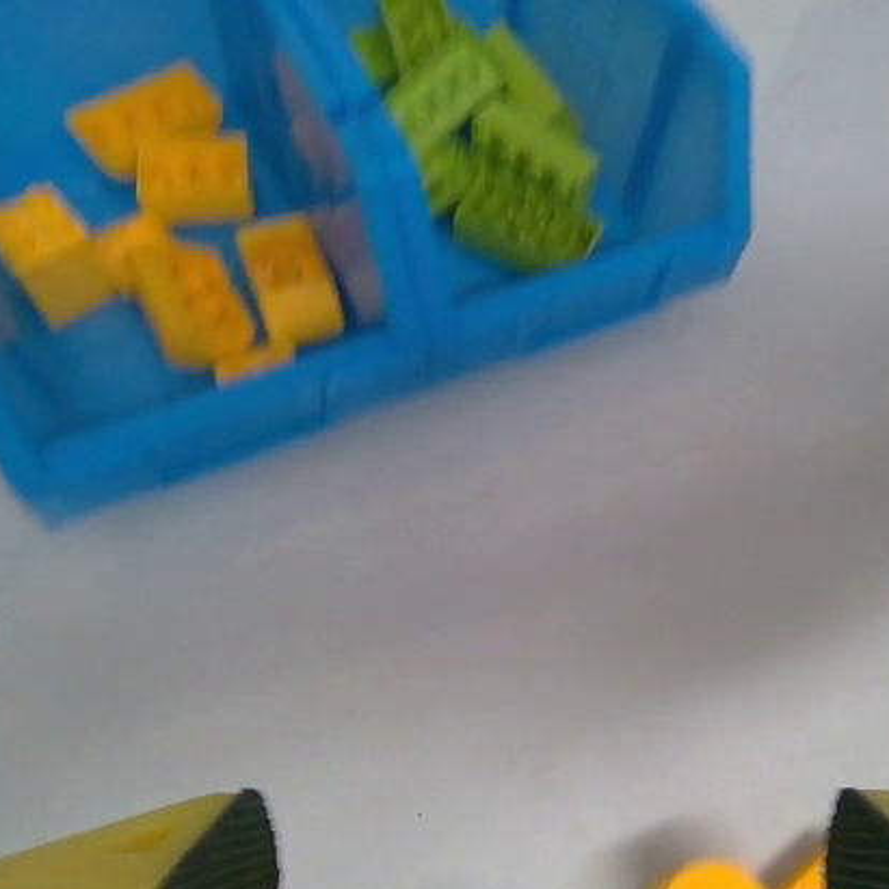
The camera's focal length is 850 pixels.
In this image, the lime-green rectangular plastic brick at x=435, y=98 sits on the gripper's left.
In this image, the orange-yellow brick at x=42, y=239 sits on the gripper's left.
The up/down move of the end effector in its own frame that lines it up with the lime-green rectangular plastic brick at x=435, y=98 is 8 cm up.
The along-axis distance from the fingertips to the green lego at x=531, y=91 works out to 40 cm.
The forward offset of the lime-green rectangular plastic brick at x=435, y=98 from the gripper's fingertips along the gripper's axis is 39 cm.
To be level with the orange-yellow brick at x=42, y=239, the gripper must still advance 29 cm.
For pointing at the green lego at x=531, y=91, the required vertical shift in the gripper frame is up.
